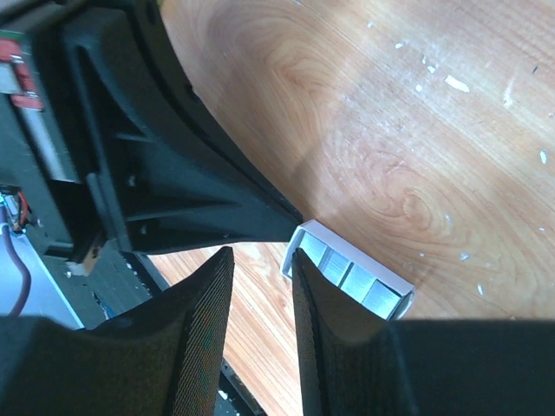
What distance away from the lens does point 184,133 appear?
0.457 ft

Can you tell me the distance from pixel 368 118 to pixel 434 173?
3.5 cm

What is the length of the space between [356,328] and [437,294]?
10.0 centimetres

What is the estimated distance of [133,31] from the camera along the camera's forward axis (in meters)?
0.127

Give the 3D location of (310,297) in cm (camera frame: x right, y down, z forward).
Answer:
(0.8, 2.2, 9.3)

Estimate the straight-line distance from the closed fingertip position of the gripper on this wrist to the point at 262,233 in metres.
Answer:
0.030

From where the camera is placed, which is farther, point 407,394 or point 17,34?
point 17,34

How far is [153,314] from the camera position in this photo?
0.081m

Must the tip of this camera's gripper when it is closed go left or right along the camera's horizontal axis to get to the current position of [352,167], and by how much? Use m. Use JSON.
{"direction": "right", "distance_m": 0.039}

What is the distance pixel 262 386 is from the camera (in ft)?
0.769

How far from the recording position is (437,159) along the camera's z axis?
0.473 ft

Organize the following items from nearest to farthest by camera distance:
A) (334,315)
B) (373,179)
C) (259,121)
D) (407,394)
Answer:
(407,394) < (334,315) < (373,179) < (259,121)

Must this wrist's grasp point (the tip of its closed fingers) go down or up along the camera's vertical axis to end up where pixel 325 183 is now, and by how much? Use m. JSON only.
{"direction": "up", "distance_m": 0.030}

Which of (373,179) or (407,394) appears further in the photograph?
(373,179)

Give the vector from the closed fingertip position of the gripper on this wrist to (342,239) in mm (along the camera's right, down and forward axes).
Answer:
(36, -4, 25)

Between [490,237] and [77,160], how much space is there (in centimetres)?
15.0

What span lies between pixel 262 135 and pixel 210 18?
0.220 feet

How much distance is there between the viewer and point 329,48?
0.521 feet

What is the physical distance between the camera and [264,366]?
9.02 inches

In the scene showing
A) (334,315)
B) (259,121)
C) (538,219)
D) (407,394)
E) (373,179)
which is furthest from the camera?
(259,121)

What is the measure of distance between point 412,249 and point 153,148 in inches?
4.45

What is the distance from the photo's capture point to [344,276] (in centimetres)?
16.7

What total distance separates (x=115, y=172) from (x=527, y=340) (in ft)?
0.449

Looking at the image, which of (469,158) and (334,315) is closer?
(334,315)

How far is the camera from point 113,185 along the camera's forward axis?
13.9 centimetres

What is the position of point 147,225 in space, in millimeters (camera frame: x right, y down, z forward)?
(-59, 8, 169)

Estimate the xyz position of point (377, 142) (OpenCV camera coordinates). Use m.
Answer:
(0.042, -0.027, 0.156)
